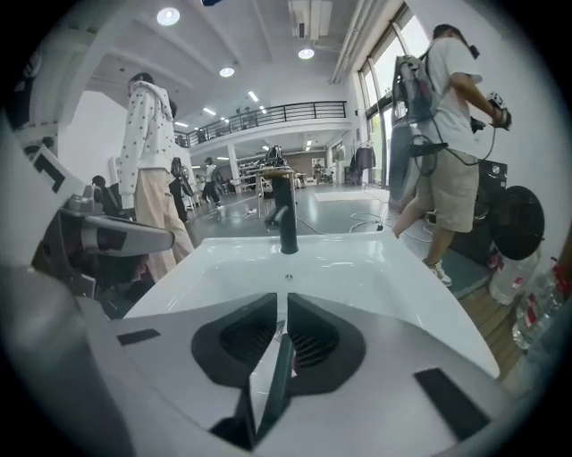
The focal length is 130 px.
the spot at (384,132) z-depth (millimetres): 2724
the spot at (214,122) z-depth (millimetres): 4909
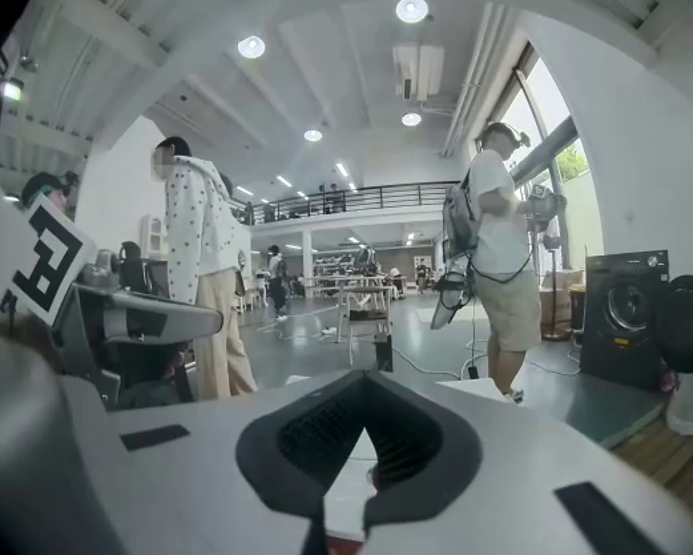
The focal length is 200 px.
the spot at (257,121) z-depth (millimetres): 5017
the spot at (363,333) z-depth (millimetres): 2528
